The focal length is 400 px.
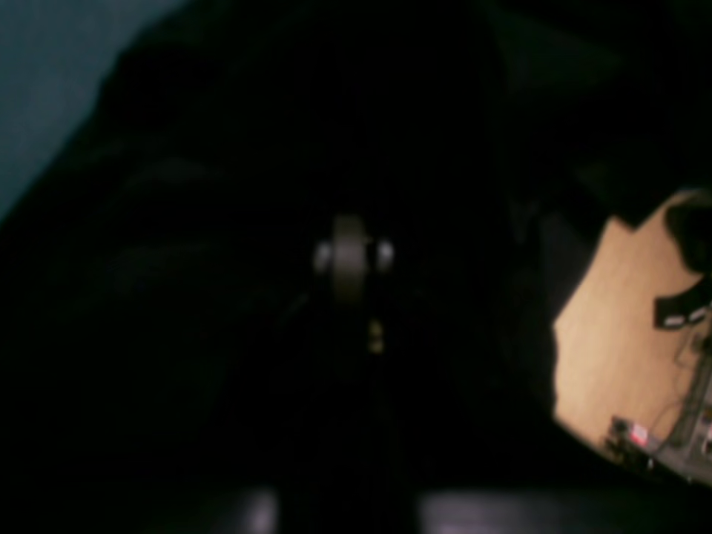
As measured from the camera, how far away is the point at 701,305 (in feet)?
4.280

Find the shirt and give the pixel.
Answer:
[201, 371]

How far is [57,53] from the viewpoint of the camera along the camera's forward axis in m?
0.106

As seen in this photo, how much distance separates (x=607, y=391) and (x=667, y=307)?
350 millimetres

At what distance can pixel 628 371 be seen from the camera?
124.0cm

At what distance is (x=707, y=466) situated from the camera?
4.175 feet

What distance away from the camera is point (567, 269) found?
0.581 ft

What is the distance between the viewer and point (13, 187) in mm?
103

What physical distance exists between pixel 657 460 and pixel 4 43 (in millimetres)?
1678

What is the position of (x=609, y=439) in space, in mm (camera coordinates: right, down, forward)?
(748, 511, 1189)

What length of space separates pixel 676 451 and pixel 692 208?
779 mm

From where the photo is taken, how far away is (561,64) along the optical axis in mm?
137

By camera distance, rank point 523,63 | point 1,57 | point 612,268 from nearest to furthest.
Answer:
point 1,57 < point 523,63 < point 612,268

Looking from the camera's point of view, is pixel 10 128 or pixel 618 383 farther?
pixel 618 383

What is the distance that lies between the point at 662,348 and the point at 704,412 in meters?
0.239

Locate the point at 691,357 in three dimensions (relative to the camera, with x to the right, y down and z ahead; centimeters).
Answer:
(112.9, 30.7, 135.7)

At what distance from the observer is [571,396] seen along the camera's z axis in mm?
1151

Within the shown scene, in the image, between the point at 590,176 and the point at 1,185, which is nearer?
the point at 1,185
